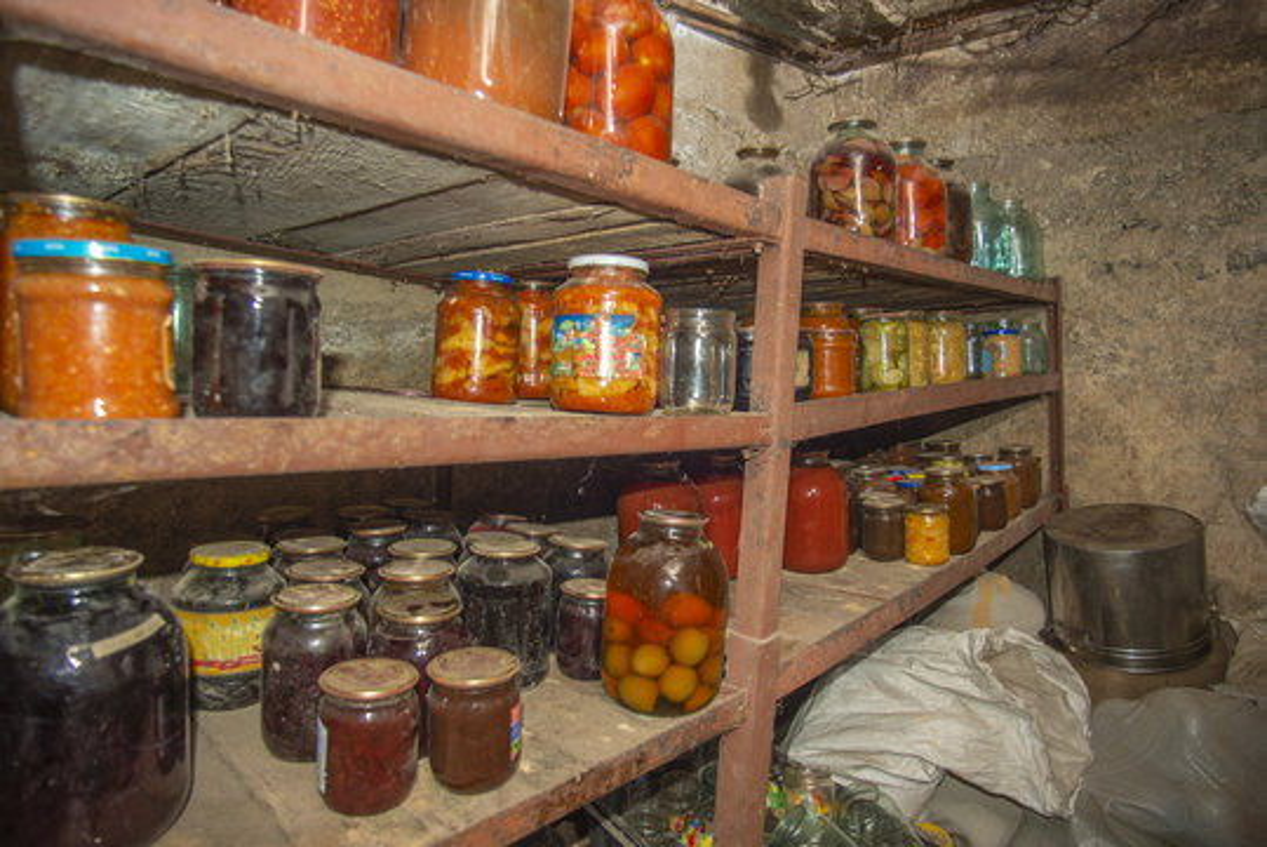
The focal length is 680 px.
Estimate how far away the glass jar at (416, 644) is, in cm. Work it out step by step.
Edges: (387, 595), (423, 754)
Physical size ≈ 22.2 cm
Apparent size = √((423 − 387)² + (754 − 595)²) = 163 px
Distance from the camera = focal length × physical size ÷ apparent size = 680 × 22.2 ÷ 163 = 92.6 cm
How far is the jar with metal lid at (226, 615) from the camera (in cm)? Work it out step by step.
Edges: (239, 540), (202, 709)
Physical size ≈ 25.9 cm
Apparent size = √((239 − 202)² + (709 − 540)²) = 173 px
Distance from the camera = focal length × physical size ÷ apparent size = 680 × 25.9 ÷ 173 = 101.8 cm
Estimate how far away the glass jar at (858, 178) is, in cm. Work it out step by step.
Edges: (853, 118), (853, 232)
Physical size ≈ 29.1 cm
Apparent size = 232 − 118 = 114 px
Distance from the camera = focal length × physical size ÷ apparent size = 680 × 29.1 ÷ 114 = 173.6 cm
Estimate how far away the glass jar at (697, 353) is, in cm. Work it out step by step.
Edges: (697, 307), (697, 412)
Physical size ≈ 19.4 cm
Apparent size = 412 − 307 = 105 px
Distance from the camera = focal length × physical size ÷ apparent size = 680 × 19.4 ÷ 105 = 125.6 cm
